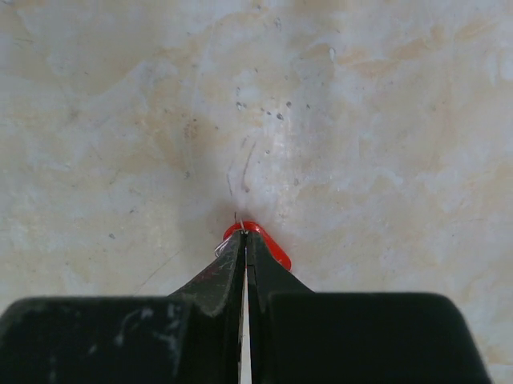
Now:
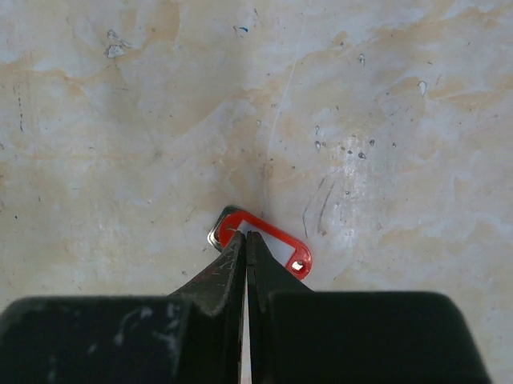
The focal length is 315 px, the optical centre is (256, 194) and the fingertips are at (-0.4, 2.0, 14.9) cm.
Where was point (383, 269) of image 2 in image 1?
[300, 220]
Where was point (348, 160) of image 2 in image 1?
[267, 121]
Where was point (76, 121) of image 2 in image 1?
out of view
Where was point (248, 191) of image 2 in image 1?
[172, 152]
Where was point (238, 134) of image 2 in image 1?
[160, 93]
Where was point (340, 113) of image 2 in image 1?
[259, 75]
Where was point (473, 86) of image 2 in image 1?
[373, 54]
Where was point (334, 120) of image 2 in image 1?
[253, 82]
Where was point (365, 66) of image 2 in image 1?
[281, 30]
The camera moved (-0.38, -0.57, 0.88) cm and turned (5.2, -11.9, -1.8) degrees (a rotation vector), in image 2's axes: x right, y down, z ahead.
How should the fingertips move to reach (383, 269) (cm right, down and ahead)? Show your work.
Match in image 1: (300, 220)
Lens distortion: small
Corrected for the turn = (300, 220) rotated by (-5.2, 11.9, 1.8) degrees = (369, 254)
Disparity in y = 254 − 269 = -15 px
Pixels from centre = 254 − 194 = 60 px
Depth = (focal length × move down − pixels from centre × move ahead) ÷ disparity = (315 × (-0.57) − 60 × 0.88) ÷ (-15) = (-179.55 − 52.8) ÷ (-15) = -232.35 ÷ (-15) = 15.5 cm
Right of the camera = (x − centre x) × depth ÷ focal length = (383 − 256) × 15.5 ÷ 315 = 6.2 cm
Down from the camera = (y − centre y) × depth ÷ focal length = (269 − 194) × 15.5 ÷ 315 = 3.7 cm
Offset = (right, down, depth) − fingertips = (6.2, 3.7, 15.5) − (-0.4, 2.0, 14.9) = (6.6, 1.7, 0.6) cm
Between the fingers? no
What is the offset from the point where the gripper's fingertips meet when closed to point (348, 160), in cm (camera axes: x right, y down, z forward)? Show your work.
Match in image 1: (267, 121)
Lens distortion: small
Corrected for the turn = (267, 121) rotated by (-5.2, 11.9, 1.8) degrees = (335, 150)
Disparity in x = 335 − 348 = -13 px
Pixels from centre = 335 − 256 = 79 px
Depth = (focal length × move right − pixels from centre × move ahead) ÷ disparity = (315 × (-0.38) − 79 × 0.88) ÷ (-13) = (-119.7 − 69.52) ÷ (-13) = -189.22 ÷ (-13) = 14.6 cm
Right of the camera = (x − centre x) × depth ÷ focal length = (348 − 256) × 14.6 ÷ 315 = 4.3 cm
Down from the camera = (y − centre y) × depth ÷ focal length = (160 − 194) × 14.6 ÷ 315 = -1.6 cm
Offset = (right, down, depth) − fingertips = (4.3, -1.6, 14.6) − (-0.4, 2.0, 14.9) = (4.7, -3.6, -0.3) cm
Between the fingers? no
